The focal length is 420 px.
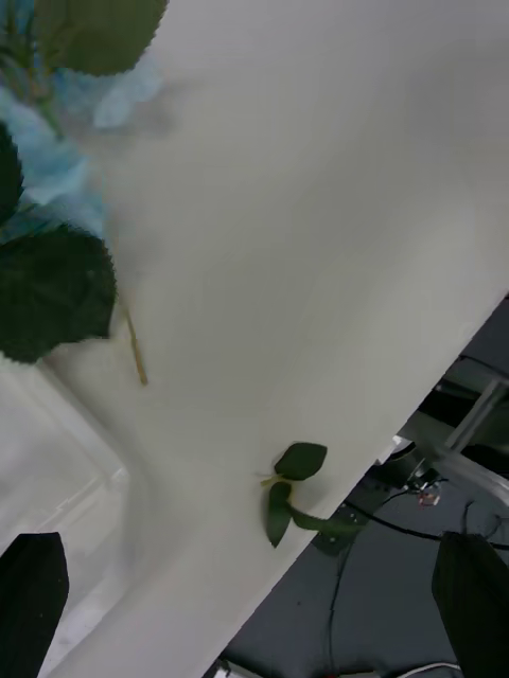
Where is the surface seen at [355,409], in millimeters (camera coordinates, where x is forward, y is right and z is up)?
(407, 101, -69)

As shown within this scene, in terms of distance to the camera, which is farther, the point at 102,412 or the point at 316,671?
the point at 316,671

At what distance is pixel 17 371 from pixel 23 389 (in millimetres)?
30

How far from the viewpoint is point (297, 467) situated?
0.369m

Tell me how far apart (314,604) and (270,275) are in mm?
1226

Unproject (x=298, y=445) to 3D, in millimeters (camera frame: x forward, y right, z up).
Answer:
(380, 42, -97)

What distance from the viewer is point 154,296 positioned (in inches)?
13.03

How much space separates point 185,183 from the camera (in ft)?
1.121

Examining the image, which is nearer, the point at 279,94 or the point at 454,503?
the point at 279,94

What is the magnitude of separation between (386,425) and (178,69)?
37.7cm

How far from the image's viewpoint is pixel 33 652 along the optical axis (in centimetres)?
8.6

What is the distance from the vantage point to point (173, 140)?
0.338 m

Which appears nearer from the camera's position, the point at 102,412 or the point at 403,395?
the point at 102,412

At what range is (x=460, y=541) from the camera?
93mm

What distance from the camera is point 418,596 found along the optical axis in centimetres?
139.7

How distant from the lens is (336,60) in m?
0.402

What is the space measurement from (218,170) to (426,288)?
0.251 metres

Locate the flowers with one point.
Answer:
[48, 159]
